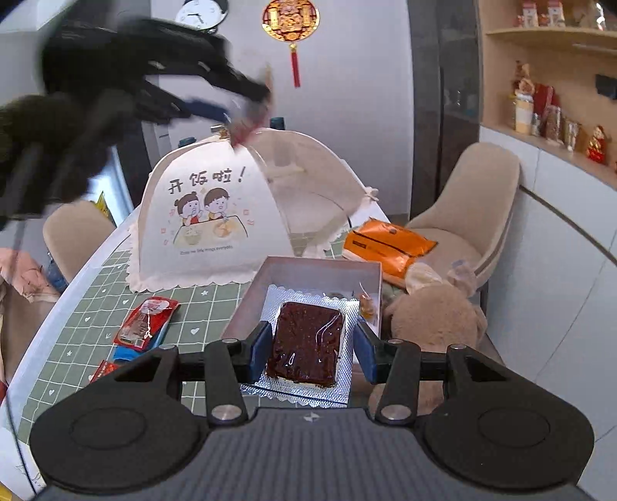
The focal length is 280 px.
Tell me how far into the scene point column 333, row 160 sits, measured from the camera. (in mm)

Point column 333, row 160 has a depth from the camera of 757 mm.

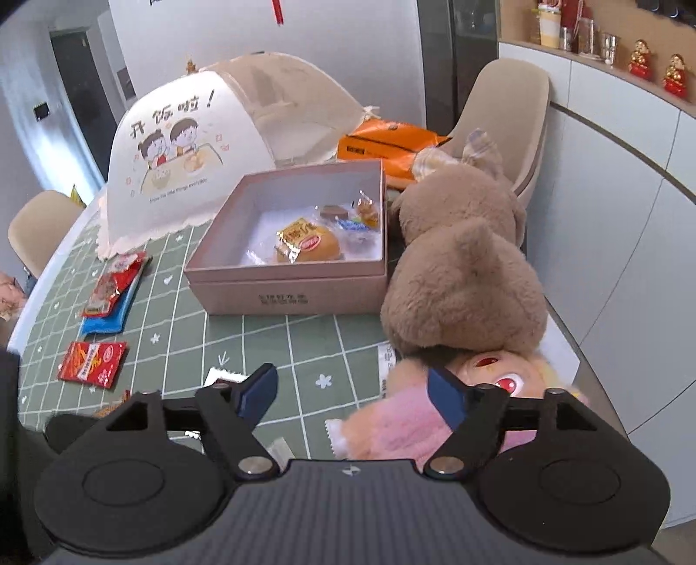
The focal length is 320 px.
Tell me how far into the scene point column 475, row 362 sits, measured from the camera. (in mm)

Point column 475, row 362 has a depth from the camera of 192 mm.

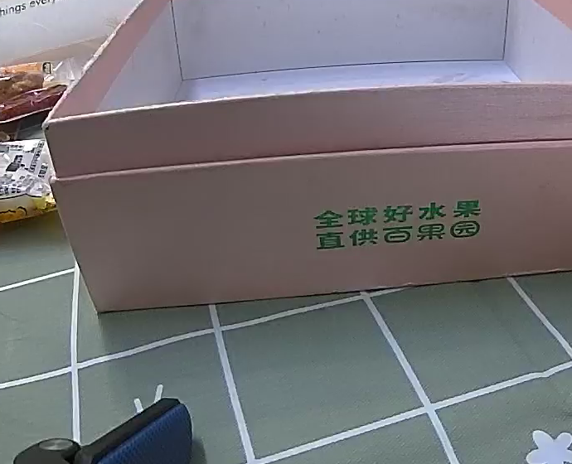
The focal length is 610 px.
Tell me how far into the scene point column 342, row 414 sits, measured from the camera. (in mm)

Point column 342, row 414 has a depth from the camera of 155 mm.

